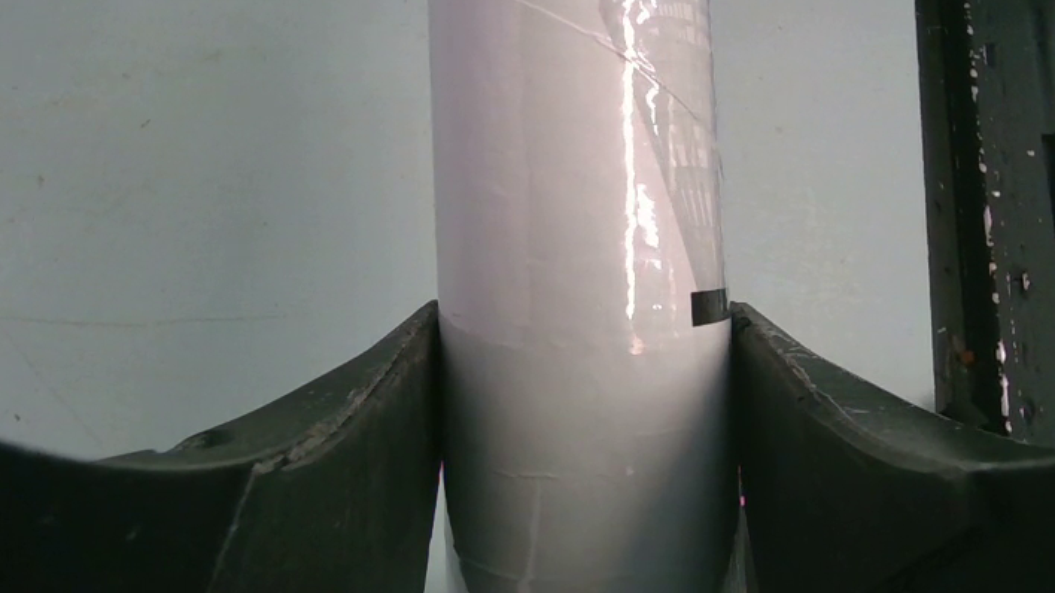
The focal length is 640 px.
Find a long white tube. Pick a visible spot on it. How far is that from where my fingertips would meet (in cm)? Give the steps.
Where the fingertips would meet: pixel (592, 317), depth ≈ 14.9 cm
Long white tube: pixel (575, 157), depth ≈ 10.8 cm
Forward = object depth - fingertip depth = 10.8 - 14.9 = -4.1 cm
Right of the fingertips ≈ -0.2 cm
Down from the fingertips ≈ -3.2 cm
Total distance = √(forward² + right² + down²) = √((-4.1)² + (-0.2)² + (-3.2)²) = 5.2 cm
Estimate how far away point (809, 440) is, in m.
0.089
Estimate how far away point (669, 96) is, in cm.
11.3
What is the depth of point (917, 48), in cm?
41.1
